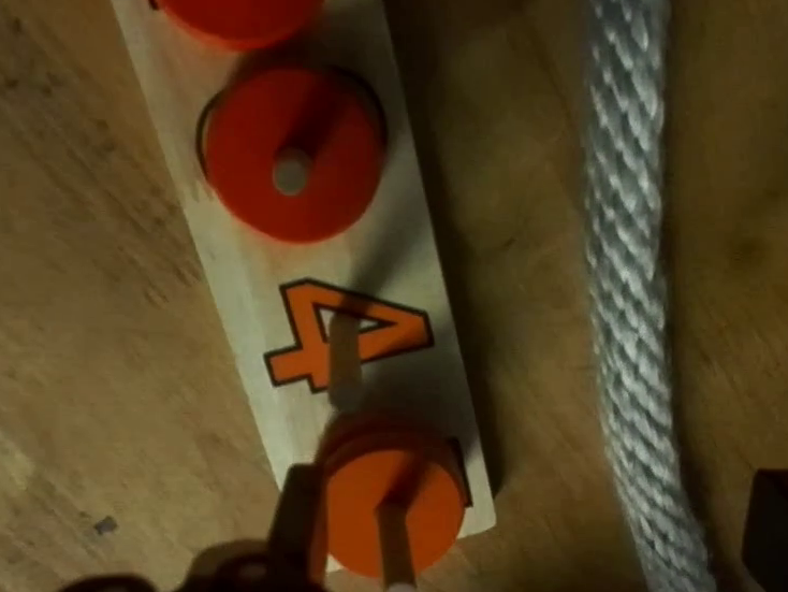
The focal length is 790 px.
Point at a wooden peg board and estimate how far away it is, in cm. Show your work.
Location: (376, 265)
Opposite edges: (210, 286), (432, 233)
Size in the image = √((432 − 210)² + (286 − 233)²) = 228 px
Real size ≈ 5.2 cm
Distance = focal length × real size / size in the image = 790 × 5.2 / 228 = 18.0 cm
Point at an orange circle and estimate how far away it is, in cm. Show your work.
Location: (290, 113)
Opposite edges: (205, 155), (383, 155)
Size in the image = 383 − 205 = 178 px
Real size ≈ 3.6 cm
Distance = focal length × real size / size in the image = 790 × 3.6 / 178 = 16.0 cm
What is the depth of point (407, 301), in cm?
18.4
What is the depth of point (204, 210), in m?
0.17
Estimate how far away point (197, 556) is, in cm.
21.7
